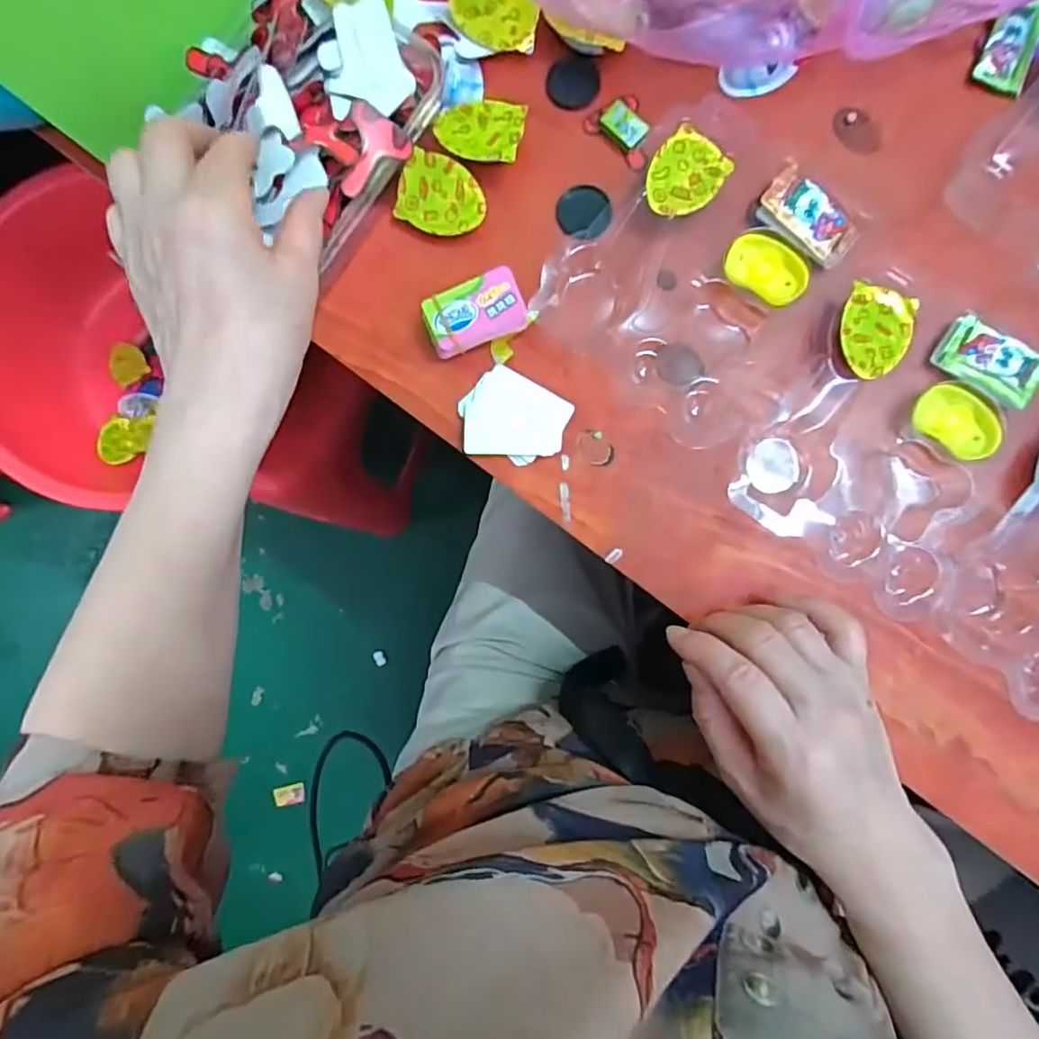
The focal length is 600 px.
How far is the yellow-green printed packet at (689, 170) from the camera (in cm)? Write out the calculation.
Edges: (710, 139), (657, 215)
Real size ≈ 5.3 cm
Apparent size = √((710 - 657)² + (215 - 139)²) = 93 px
Distance = focal length × real size / apparent size = 600 × 5.3 / 93 = 34.2 cm
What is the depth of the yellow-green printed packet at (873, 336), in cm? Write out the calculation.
Edges: (866, 281), (866, 380)
Real size ≈ 5.4 cm
Apparent size = 380 - 281 = 99 px
Distance = focal length × real size / apparent size = 600 × 5.4 / 99 = 32.7 cm
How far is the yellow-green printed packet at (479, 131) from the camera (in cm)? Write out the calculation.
Edges: (432, 131), (524, 131)
Real size ≈ 5.3 cm
Apparent size = 524 - 432 = 92 px
Distance = focal length × real size / apparent size = 600 × 5.3 / 92 = 34.6 cm
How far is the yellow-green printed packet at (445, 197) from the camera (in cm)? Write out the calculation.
Edges: (398, 181), (486, 210)
Real size ≈ 5.3 cm
Apparent size = √((486 - 398)² + (210 - 181)²) = 93 px
Distance = focal length × real size / apparent size = 600 × 5.3 / 93 = 34.2 cm
